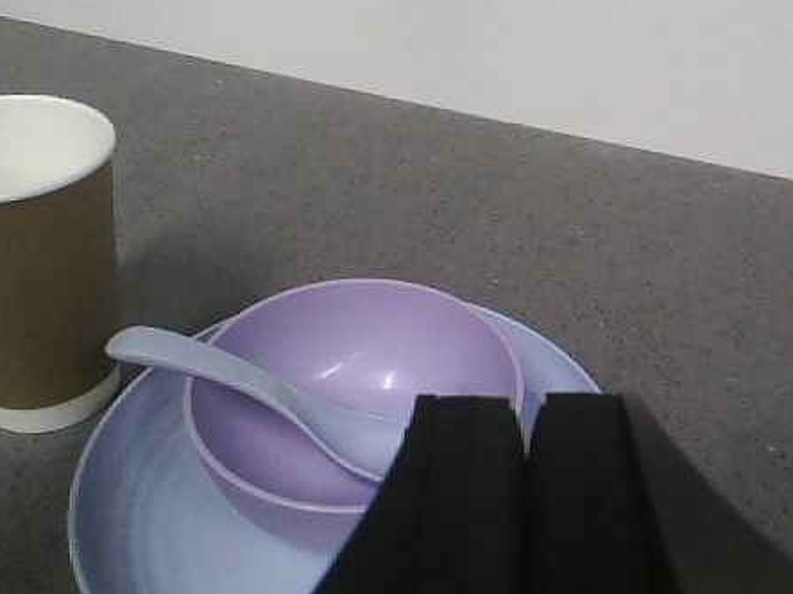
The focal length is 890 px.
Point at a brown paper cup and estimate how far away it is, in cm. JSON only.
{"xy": [29, 262], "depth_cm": 34.8}
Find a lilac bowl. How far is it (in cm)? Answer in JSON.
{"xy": [351, 381], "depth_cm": 41.0}
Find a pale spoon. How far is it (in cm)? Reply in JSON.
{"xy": [249, 392], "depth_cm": 35.2}
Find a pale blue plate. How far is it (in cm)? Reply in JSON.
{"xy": [151, 539], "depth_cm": 34.2}
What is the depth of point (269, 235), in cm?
54.5
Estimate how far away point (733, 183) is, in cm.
66.6
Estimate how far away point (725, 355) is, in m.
0.49
